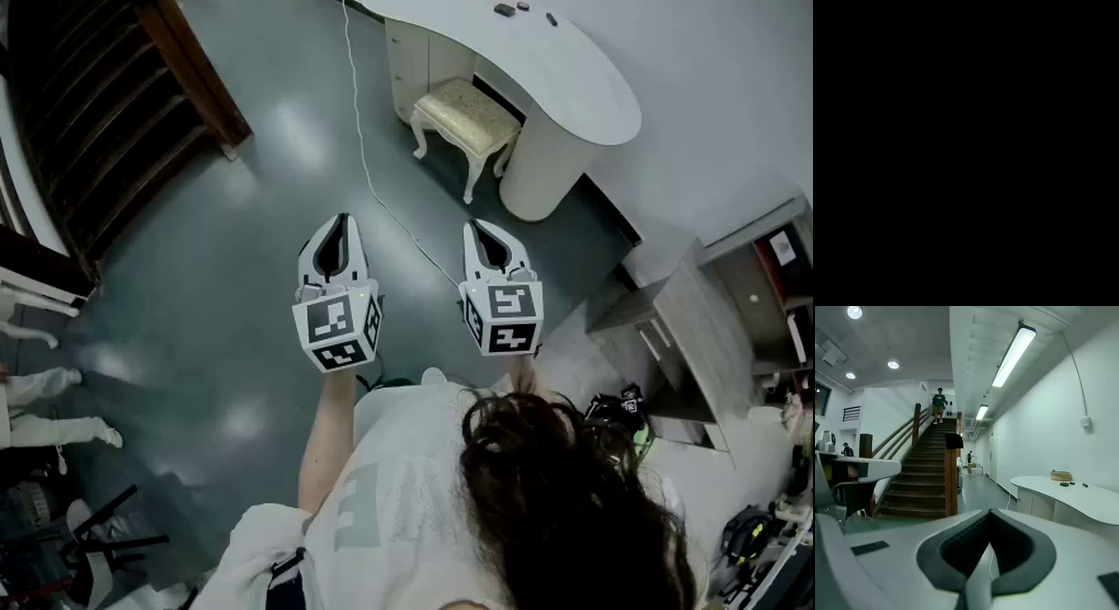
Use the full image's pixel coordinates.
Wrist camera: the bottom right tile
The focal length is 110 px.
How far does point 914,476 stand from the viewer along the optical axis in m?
2.554

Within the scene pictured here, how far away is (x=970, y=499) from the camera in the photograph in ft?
8.853

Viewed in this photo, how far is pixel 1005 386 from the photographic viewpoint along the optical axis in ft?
7.664

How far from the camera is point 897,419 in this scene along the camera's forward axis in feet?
8.921

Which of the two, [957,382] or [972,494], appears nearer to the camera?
[957,382]

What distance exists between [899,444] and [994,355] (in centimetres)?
283.9

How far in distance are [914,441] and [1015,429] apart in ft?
10.108

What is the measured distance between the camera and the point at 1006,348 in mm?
1261

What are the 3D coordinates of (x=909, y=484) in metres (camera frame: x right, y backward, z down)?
(-1.199, -2.312, 0.532)

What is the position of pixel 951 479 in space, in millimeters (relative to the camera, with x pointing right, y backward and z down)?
(-214, -1614, 296)

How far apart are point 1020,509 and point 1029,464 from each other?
1.015 metres

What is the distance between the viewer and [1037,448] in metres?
1.540

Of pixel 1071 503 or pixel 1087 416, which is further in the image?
pixel 1087 416

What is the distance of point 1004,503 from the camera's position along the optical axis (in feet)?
7.568

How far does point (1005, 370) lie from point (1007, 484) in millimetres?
2510

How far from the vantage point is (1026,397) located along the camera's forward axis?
1808 millimetres

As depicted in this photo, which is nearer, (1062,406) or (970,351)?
(1062,406)
